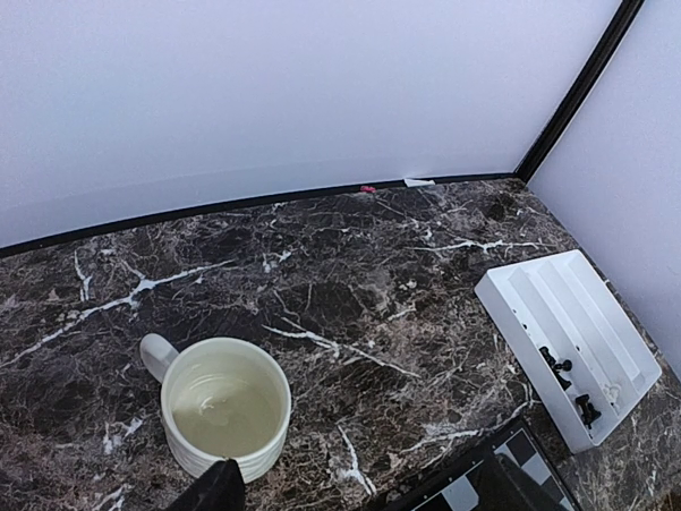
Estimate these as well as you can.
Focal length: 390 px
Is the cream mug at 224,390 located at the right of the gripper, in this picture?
no

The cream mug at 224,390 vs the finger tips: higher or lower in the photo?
higher

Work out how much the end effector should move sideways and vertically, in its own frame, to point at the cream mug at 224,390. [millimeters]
left: 107, down: 119

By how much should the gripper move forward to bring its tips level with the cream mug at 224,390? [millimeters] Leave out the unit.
168

